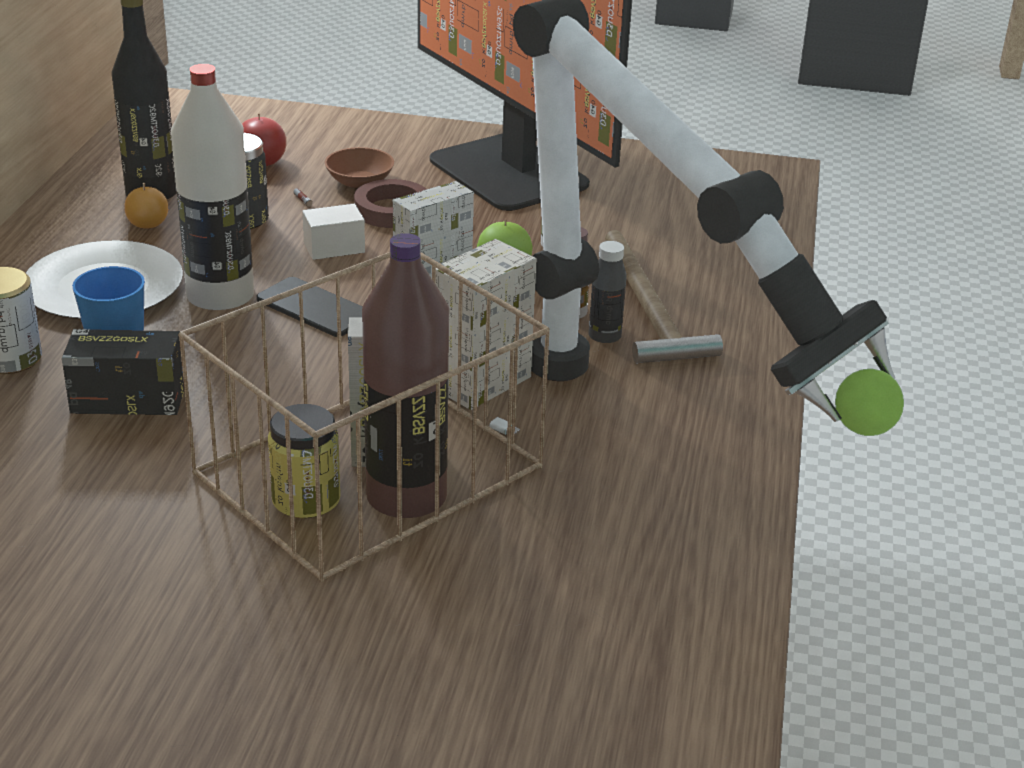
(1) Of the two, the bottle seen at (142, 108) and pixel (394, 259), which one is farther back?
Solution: The bottle seen at (142, 108)
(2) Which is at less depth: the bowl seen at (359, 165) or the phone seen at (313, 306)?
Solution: The phone
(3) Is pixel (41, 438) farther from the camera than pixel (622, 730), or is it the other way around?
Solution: Pixel (41, 438)
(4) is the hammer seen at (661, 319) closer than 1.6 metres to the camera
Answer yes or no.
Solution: No
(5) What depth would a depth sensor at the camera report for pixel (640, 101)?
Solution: 1.59 metres
